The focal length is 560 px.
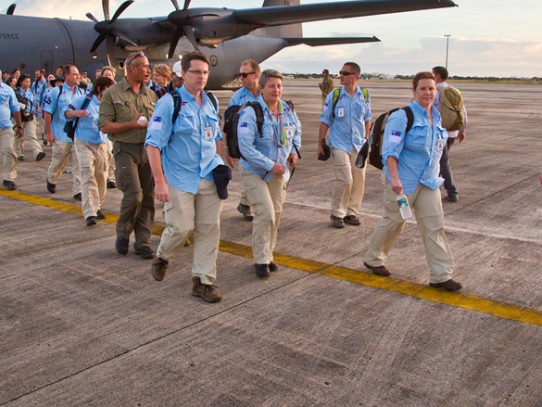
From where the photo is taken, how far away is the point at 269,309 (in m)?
4.18

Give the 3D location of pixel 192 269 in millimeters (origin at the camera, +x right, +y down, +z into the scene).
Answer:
(-680, 557, 4837)

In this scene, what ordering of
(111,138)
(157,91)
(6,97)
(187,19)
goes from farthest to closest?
(187,19) → (6,97) → (157,91) → (111,138)

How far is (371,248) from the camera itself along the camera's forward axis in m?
4.88

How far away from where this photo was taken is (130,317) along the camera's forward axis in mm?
4043

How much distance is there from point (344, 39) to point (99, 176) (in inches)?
873

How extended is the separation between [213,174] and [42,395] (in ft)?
6.26

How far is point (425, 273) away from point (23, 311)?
129 inches

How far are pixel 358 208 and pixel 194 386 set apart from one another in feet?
13.0

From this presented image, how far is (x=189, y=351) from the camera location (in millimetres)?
3561

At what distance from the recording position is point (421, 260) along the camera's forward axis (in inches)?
209

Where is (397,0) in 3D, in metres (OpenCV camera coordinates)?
(3.50, -5.61, 14.94)

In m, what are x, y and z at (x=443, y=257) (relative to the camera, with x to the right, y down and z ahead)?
(1.36, 0.42, 4.47)

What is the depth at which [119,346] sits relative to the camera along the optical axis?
11.9 feet

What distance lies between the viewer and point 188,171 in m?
4.30

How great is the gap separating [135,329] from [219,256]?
1642 mm

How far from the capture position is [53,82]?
44.3 feet

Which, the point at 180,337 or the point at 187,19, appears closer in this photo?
the point at 180,337

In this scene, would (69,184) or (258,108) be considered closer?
(258,108)

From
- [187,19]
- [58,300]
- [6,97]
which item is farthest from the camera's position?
[187,19]

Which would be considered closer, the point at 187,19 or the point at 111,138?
the point at 111,138

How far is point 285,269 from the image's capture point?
16.5 ft

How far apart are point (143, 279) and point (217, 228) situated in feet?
2.98
